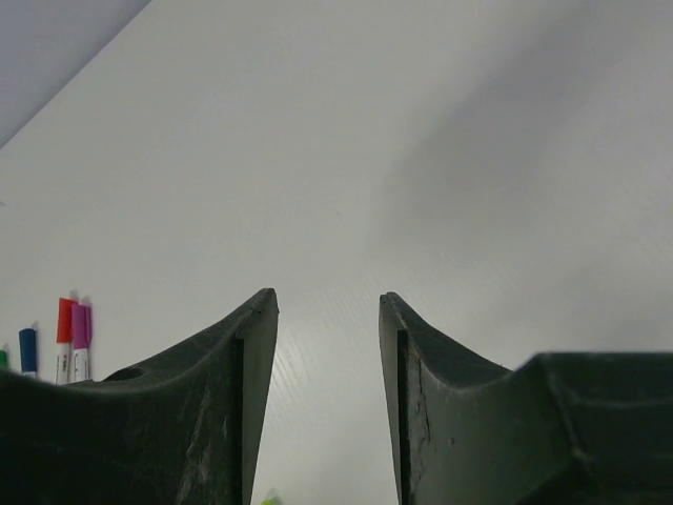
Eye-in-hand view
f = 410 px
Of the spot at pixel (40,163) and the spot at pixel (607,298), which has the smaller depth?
spot at pixel (607,298)
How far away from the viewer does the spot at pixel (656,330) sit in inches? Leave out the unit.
8.5
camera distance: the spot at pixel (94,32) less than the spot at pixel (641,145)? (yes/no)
no
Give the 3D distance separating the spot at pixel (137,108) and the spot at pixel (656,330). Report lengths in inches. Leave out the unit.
17.6
